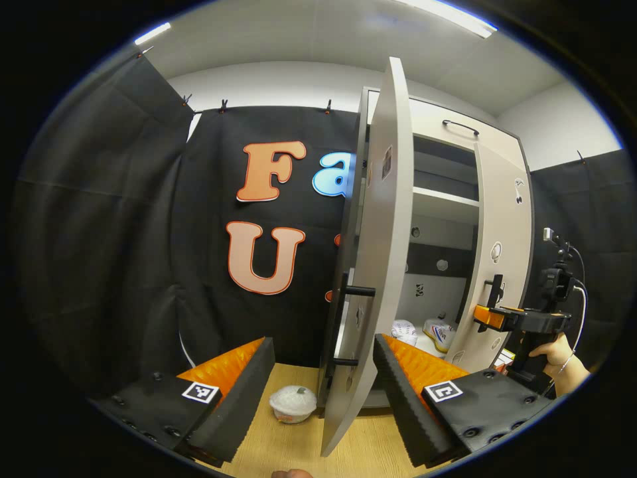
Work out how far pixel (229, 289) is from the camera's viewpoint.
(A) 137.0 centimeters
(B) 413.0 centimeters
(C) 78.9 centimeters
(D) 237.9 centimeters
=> C
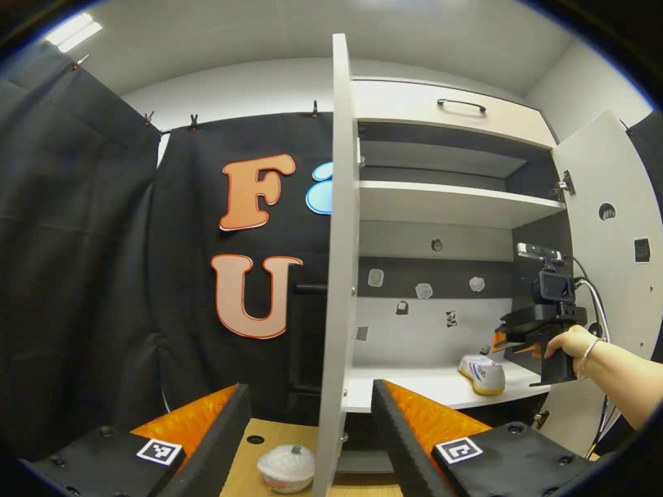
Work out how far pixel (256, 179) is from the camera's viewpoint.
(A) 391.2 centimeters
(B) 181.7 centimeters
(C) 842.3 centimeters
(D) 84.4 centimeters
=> D
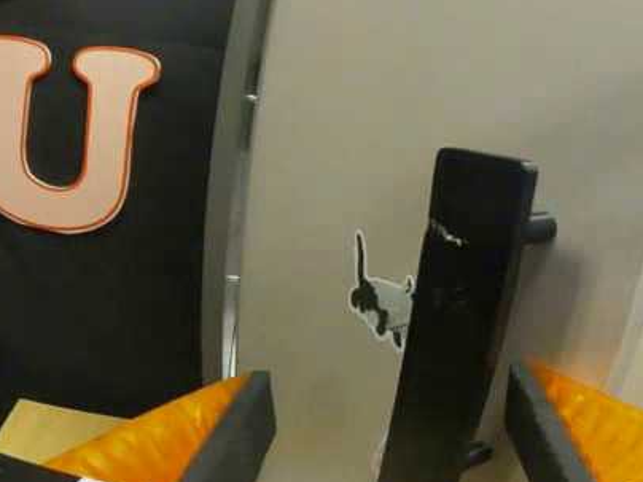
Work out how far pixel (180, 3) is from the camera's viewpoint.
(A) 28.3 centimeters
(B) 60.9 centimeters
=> B
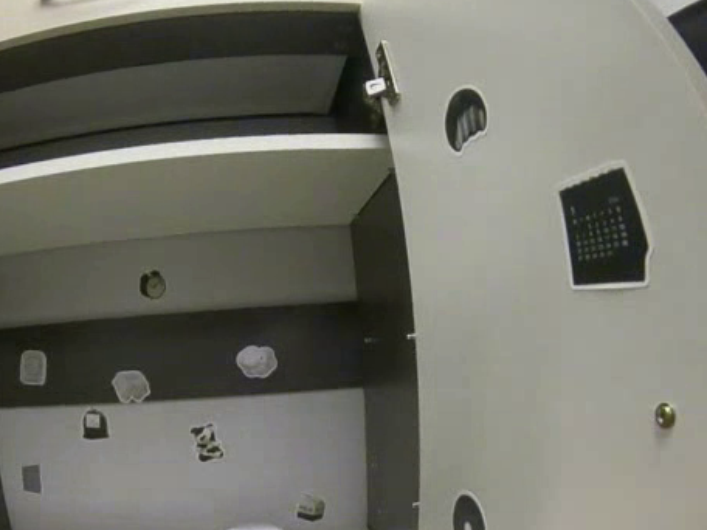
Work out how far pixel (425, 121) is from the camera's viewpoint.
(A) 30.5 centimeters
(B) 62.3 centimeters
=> A
